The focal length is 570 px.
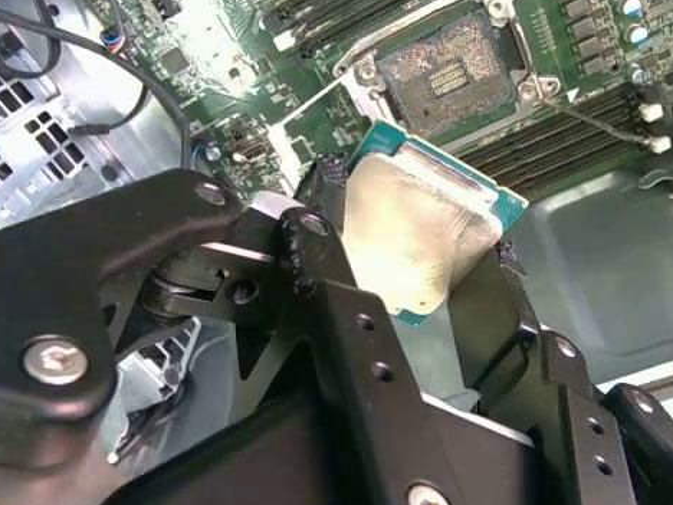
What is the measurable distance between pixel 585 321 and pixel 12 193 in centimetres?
27.7

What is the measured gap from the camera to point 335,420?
72 mm

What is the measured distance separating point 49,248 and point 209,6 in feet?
0.792

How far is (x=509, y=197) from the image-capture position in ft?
0.461

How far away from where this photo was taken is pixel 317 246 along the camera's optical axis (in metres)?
0.106

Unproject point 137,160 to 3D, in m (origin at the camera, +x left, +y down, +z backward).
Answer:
(0.119, -0.055, -0.351)

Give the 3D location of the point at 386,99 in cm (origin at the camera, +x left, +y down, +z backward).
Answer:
(-2.6, -7.9, -29.8)

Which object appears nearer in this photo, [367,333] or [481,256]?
[367,333]

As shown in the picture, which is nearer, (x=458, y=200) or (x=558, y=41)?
(x=458, y=200)

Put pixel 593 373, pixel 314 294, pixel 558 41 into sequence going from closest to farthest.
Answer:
pixel 314 294 < pixel 593 373 < pixel 558 41

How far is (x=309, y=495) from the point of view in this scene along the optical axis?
64mm

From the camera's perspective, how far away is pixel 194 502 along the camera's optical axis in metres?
0.058

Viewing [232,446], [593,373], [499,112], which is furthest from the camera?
[499,112]

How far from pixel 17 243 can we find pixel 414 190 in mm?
88

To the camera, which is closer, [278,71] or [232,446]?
[232,446]

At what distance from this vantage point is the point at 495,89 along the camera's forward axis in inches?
11.56

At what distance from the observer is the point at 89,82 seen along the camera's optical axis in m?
0.325

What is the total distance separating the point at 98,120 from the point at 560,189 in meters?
0.269

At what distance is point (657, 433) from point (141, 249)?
0.308 ft

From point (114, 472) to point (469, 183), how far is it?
0.336ft

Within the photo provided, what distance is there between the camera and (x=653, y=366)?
7.99 inches

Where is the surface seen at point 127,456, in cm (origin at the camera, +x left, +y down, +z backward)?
(11.6, 11.4, -32.2)

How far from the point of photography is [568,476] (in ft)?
0.253
